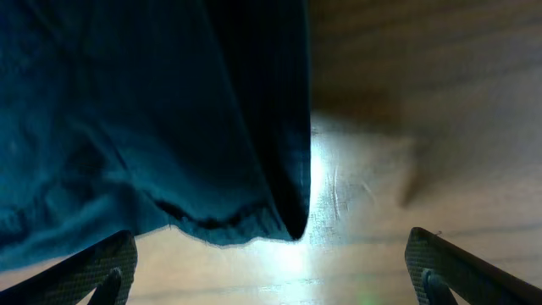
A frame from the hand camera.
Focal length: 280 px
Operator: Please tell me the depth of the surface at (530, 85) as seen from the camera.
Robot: 7.9 centimeters
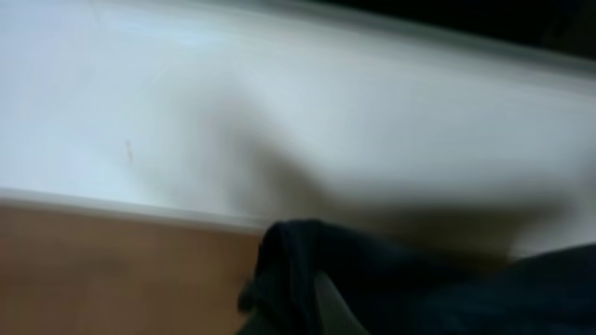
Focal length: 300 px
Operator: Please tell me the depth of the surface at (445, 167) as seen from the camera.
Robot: 42.2 centimeters
